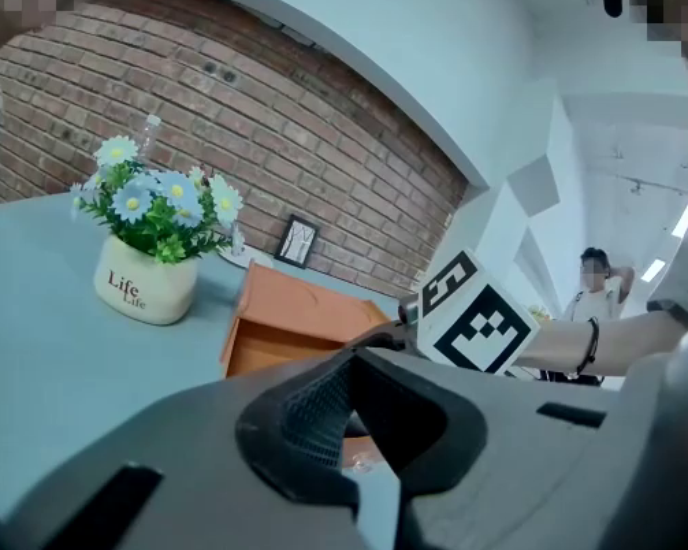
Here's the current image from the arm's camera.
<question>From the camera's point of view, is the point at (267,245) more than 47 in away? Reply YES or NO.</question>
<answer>NO.</answer>
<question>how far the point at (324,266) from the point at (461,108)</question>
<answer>808 mm.</answer>
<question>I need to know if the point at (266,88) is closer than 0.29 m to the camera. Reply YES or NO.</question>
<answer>NO.</answer>
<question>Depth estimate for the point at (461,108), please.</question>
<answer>568 mm.</answer>
